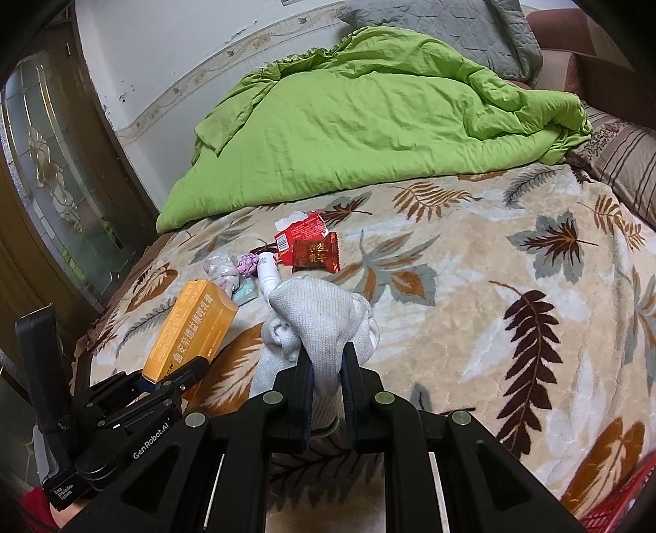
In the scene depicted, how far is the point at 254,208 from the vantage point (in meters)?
0.576

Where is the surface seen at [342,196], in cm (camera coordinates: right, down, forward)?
(3.7, -17.9, 49.3)

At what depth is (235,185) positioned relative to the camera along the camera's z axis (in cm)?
57.1

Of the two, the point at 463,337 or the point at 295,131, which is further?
the point at 295,131

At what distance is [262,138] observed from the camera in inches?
21.33

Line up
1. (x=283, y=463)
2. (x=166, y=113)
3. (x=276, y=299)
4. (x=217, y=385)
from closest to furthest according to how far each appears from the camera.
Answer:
(x=276, y=299) → (x=283, y=463) → (x=217, y=385) → (x=166, y=113)

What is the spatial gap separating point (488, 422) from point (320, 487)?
5.07 inches

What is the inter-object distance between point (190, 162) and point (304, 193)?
79.3cm

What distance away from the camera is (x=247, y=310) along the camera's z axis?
1.037 ft

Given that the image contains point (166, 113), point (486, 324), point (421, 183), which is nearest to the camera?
point (486, 324)

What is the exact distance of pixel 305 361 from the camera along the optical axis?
0.104 m

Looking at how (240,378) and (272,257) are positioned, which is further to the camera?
(272,257)

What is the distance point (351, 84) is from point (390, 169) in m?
0.324

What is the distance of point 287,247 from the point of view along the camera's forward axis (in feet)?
1.291

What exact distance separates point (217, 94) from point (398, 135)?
0.769 metres

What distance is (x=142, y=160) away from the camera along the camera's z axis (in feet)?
2.980

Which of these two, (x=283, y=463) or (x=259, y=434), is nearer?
(x=259, y=434)

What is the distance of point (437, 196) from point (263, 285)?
31.2cm

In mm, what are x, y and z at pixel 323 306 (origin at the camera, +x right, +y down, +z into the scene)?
(0, 11, 119)

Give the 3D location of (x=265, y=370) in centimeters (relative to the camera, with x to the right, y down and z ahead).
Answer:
(-3.6, 5.3, 14.5)

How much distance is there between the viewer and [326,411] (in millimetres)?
123

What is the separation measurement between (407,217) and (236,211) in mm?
420

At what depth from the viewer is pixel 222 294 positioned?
0.729 ft
